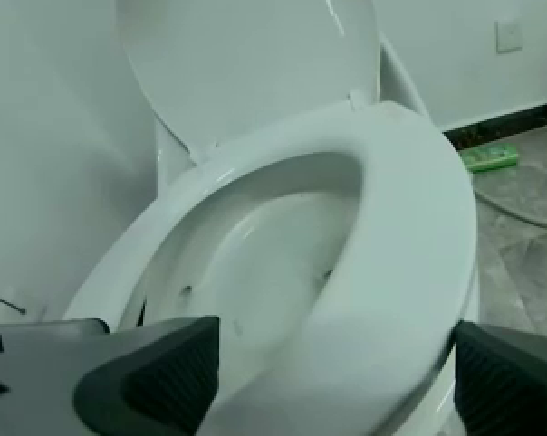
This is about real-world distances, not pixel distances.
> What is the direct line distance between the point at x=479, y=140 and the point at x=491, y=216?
Approximately 12 in.
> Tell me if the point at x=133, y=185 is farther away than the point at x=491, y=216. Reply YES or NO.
YES.
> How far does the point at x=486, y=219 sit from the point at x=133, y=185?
Approximately 44 in.
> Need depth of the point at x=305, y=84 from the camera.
Approximately 14 in.
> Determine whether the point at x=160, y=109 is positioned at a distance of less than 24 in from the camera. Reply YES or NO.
YES.
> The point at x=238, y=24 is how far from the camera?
Approximately 13 in.
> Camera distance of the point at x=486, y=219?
Approximately 22 in.
